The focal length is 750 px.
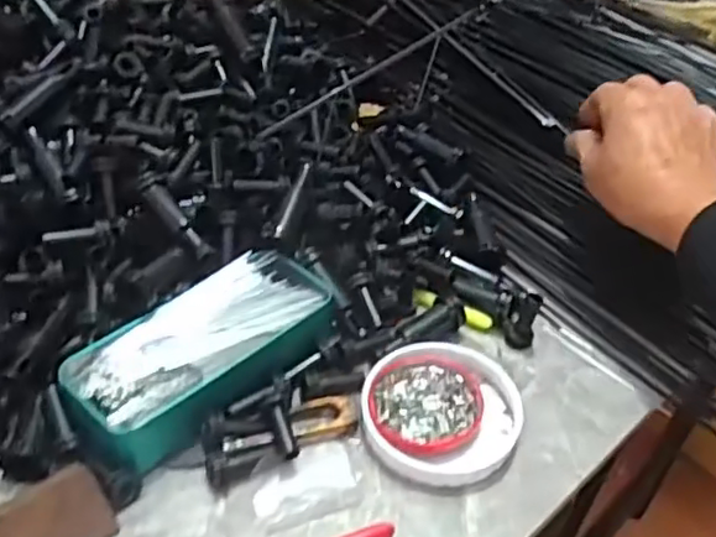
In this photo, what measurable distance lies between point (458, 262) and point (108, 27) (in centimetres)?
31.2

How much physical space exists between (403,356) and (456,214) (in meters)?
0.143

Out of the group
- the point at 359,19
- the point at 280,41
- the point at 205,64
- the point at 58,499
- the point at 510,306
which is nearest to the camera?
the point at 58,499

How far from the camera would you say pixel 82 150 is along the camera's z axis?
481 mm

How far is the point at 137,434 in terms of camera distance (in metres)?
0.384

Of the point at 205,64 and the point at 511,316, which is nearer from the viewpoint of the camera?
the point at 511,316

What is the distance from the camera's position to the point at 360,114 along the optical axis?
2.113 feet

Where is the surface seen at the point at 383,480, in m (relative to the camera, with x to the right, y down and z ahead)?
(0.014, 0.114, 0.401)

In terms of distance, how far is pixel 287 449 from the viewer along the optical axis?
39.6 cm

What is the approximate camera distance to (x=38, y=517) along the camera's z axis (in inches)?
13.96

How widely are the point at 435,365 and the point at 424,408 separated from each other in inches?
1.18

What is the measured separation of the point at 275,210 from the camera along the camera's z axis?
480 millimetres

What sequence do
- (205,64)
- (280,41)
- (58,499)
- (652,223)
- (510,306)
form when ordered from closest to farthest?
(58,499) → (652,223) → (510,306) → (205,64) → (280,41)

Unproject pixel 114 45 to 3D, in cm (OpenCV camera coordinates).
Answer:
(-17.7, -16.2, 54.9)

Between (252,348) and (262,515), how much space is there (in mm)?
89

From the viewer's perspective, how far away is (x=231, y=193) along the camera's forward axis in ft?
1.678

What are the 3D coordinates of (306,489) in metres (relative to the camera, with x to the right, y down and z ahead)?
(-0.027, 0.117, 0.396)

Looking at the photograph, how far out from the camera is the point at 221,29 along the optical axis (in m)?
0.610

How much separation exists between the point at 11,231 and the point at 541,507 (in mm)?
336

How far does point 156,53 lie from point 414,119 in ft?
0.693

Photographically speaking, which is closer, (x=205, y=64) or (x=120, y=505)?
(x=120, y=505)

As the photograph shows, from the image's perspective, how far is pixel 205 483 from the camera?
1.298 feet
